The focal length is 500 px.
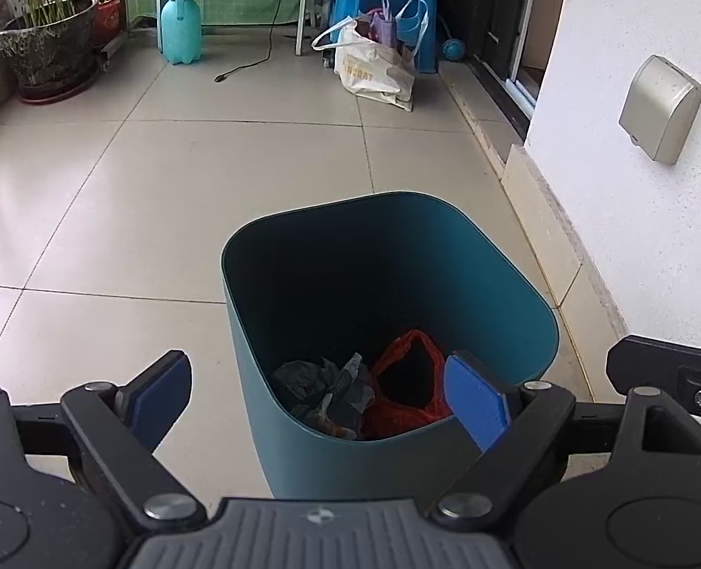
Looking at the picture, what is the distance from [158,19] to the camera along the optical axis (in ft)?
4.291

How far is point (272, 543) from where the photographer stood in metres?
0.055

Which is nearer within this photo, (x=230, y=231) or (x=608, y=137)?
(x=608, y=137)

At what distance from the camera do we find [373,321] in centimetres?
53.4

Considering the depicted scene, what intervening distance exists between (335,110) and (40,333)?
86.3 centimetres

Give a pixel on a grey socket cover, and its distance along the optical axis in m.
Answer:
[659, 117], 0.472 m

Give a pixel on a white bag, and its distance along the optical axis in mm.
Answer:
[374, 66], 1172 mm

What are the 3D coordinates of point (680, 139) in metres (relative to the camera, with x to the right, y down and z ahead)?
(0.385, -0.156, 0.471)

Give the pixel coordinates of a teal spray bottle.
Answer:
[180, 23]

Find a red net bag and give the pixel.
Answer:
[407,382]

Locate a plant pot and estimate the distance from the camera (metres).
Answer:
(49, 49), 1.041 metres

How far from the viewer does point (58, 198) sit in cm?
84.7

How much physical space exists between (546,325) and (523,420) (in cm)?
28.8

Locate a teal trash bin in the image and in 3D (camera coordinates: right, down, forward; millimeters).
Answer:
[518,300], at (134, 15, 387)

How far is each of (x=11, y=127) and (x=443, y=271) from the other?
3.829 feet

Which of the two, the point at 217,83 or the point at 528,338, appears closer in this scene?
the point at 528,338

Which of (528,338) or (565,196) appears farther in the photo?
(565,196)

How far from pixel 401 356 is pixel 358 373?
7.3cm

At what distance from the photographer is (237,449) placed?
55.4cm

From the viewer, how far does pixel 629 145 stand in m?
0.587

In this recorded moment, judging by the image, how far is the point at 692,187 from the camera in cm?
47.0

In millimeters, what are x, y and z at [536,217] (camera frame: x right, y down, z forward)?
(334, -114, 852)

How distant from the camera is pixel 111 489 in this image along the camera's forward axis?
65mm
